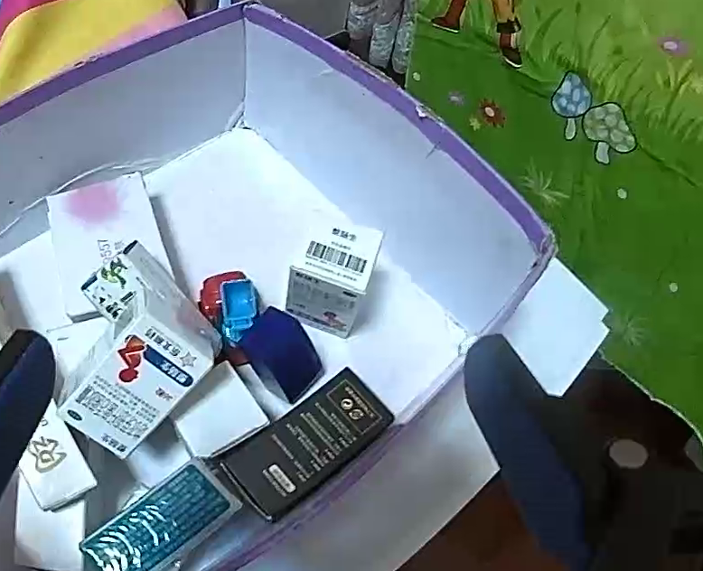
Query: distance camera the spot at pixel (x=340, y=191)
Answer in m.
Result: Roughly 0.367 m.
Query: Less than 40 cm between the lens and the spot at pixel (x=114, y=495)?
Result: Yes.
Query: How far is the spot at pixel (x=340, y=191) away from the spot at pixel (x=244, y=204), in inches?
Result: Roughly 2.6 in.
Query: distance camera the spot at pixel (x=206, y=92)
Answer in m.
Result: Roughly 0.345 m.
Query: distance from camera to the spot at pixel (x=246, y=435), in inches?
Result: Roughly 10.2 in.
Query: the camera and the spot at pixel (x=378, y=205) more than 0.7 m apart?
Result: No.
